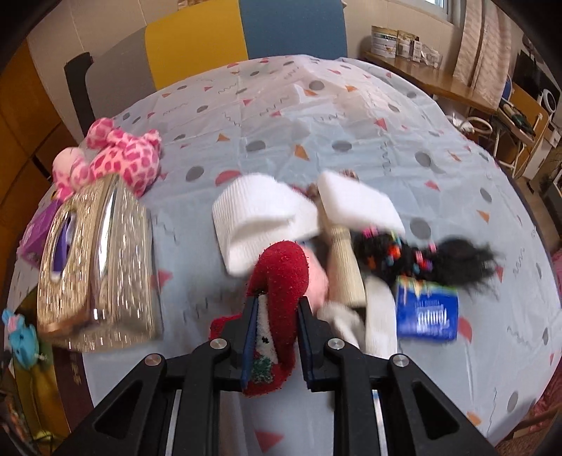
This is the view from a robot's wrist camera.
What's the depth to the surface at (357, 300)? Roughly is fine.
approximately 155mm
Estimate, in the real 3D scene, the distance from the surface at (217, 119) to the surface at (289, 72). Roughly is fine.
approximately 199mm
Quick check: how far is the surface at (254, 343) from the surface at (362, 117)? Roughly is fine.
approximately 373mm
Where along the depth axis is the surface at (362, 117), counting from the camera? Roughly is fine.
approximately 301mm
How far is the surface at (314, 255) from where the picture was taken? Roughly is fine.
approximately 192mm
